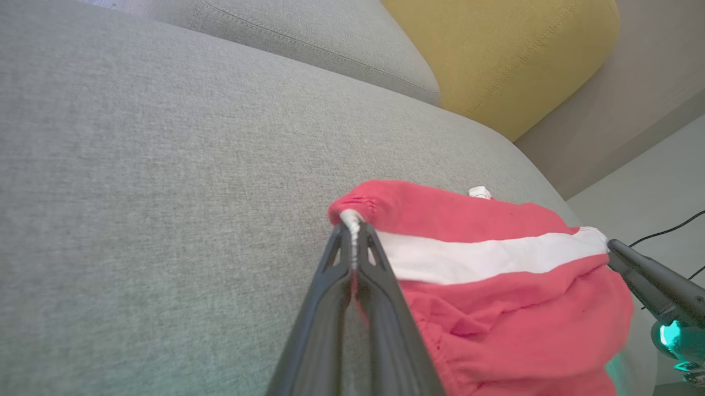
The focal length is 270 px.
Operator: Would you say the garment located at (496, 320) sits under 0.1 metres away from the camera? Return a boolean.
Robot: False
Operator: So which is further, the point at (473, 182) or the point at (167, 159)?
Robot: The point at (473, 182).
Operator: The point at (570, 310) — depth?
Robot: ~0.177 metres.
